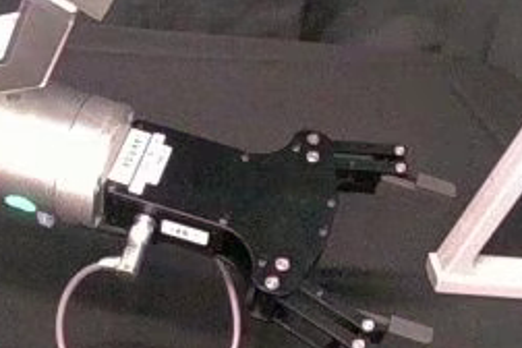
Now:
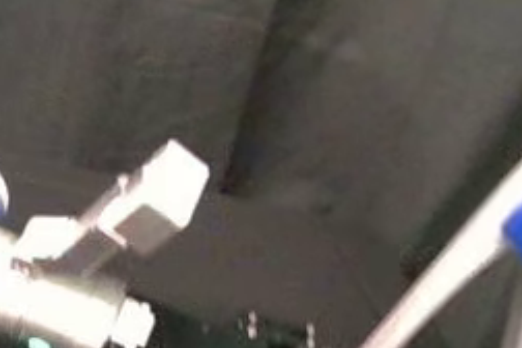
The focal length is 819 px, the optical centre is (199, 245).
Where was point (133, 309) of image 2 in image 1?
[141, 142]
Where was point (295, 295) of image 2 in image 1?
[397, 141]
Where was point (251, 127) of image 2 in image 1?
out of view
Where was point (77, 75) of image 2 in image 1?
out of view
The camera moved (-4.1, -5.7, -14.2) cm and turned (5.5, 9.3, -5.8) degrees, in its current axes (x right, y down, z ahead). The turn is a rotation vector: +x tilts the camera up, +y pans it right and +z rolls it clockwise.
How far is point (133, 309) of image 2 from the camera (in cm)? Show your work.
In image 1: (141, 142)
Lens distortion: small
With the camera's turn undone = (141, 142) rotated by (-5.5, -9.3, 5.8) degrees = (13, 207)
Shift in x = 13 - 133 = -120 px
Pixels from centre = 13 - 199 = -186 px
Depth = (focal length · move right - pixels from centre · move ahead) / shift = (819 · (-4.1) - (-186) · (-14.2)) / (-120) = (-3357.9 - 2641.2) / (-120) = -5999.1 / (-120) = 50.0 cm
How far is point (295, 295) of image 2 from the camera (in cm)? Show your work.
In image 1: (397, 141)
Lens distortion: small
With the camera's turn undone = (397, 141) rotated by (-5.5, -9.3, 5.8) degrees = (265, 235)
Shift in y = 235 - 295 = -60 px
Pixels from centre = 235 - 245 = -10 px
Depth = (focal length · move down - pixels from centre · move ahead) / shift = (819 · (-5.7) - (-10) · (-14.2)) / (-60) = (-4668.3 - 142) / (-60) = -4810.3 / (-60) = 80.2 cm
